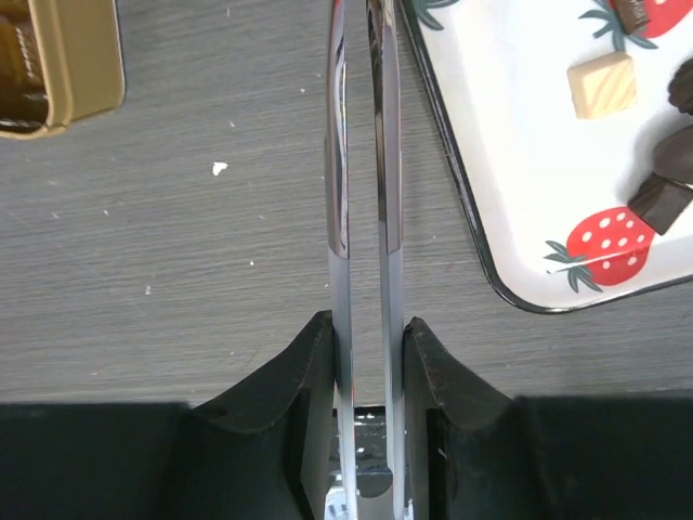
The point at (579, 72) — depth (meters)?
0.219 meters

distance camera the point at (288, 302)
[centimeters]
31.6 centimeters

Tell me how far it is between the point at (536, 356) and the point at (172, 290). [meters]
0.251 meters

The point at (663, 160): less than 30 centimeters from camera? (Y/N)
Y

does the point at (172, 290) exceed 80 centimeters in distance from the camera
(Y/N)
N

